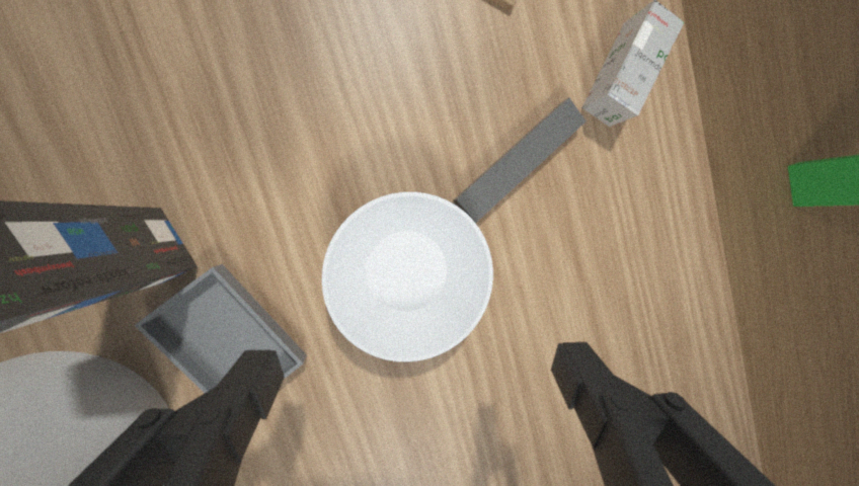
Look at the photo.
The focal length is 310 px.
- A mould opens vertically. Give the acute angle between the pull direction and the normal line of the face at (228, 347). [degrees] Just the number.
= 0
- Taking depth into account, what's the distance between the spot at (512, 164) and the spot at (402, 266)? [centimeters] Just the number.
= 8
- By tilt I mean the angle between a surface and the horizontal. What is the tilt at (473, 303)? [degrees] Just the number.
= 50
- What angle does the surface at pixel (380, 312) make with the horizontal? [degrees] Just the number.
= 47
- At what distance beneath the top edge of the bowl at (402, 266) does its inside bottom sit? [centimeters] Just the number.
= 2
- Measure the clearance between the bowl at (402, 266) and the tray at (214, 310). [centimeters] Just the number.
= 3
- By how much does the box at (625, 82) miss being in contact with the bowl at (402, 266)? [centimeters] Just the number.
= 10
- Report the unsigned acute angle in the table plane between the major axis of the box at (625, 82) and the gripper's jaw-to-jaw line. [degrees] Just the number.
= 62
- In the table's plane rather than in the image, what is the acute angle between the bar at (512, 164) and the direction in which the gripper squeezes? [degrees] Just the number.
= 41
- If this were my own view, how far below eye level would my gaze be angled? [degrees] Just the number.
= 79
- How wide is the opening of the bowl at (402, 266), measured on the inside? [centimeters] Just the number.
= 8
